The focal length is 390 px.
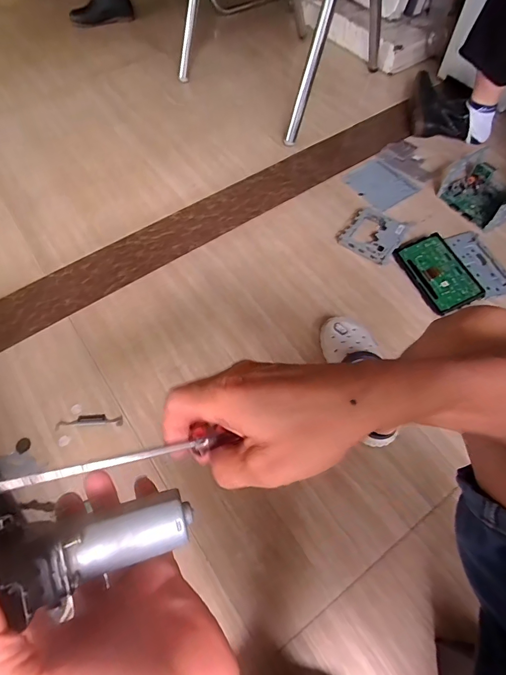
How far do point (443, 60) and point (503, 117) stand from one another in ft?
0.95

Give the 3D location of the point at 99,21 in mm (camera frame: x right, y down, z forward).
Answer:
(-622, -1283, 1592)

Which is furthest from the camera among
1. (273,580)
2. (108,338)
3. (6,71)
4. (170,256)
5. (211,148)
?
(6,71)

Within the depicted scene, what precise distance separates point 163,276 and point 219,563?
0.65 metres

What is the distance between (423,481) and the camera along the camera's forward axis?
2.412ft

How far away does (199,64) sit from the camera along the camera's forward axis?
162.6cm

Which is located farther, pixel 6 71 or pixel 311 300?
pixel 6 71

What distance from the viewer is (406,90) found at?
1.28 meters

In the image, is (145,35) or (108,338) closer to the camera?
(108,338)

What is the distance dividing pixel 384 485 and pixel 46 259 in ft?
3.19

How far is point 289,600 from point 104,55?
1.78 m

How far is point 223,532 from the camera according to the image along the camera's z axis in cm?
68.4

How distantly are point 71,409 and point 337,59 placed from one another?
140.3 centimetres

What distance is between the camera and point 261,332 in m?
0.92

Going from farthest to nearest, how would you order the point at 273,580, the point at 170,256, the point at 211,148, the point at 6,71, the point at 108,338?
the point at 6,71 > the point at 211,148 > the point at 170,256 > the point at 108,338 > the point at 273,580

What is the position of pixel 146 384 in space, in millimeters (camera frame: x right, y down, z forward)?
(-232, 103, 857)

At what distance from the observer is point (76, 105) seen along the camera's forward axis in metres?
1.31

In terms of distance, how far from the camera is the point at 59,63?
1423 mm

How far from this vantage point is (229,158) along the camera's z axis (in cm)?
120.3

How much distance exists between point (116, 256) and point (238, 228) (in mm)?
333

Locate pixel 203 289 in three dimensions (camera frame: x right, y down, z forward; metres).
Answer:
(-0.123, -0.118, 0.963)

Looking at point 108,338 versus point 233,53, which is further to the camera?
point 233,53

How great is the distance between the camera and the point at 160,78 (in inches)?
55.73
